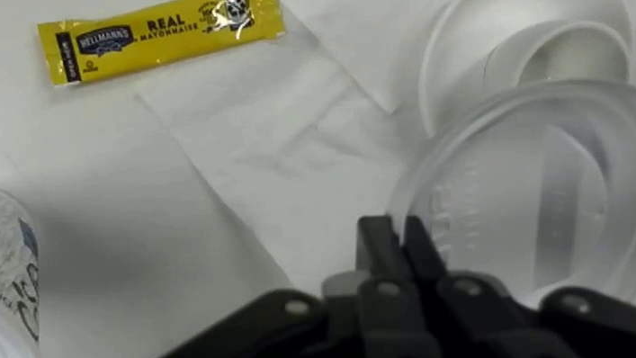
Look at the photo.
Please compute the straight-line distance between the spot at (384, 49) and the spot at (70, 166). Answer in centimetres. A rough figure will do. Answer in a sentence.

In the real scene, the spot at (384, 49) and the spot at (70, 166) are separated by 17 centimetres, point to point.

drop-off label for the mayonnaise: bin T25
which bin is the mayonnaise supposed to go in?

bin T25

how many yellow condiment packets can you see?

just one

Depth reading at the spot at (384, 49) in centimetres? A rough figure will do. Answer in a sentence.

The camera sees the spot at (384, 49) at a depth of 34 centimetres.

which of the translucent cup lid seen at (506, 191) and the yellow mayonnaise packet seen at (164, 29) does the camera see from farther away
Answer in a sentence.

In this photo, of the translucent cup lid seen at (506, 191) and the yellow mayonnaise packet seen at (164, 29), the more distant one is the yellow mayonnaise packet.

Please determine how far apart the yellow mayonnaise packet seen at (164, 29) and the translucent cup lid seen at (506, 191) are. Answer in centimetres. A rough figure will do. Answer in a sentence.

The segment joining the yellow mayonnaise packet seen at (164, 29) and the translucent cup lid seen at (506, 191) has a length of 18 centimetres.

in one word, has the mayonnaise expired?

unknown

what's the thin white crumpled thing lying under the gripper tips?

napkin

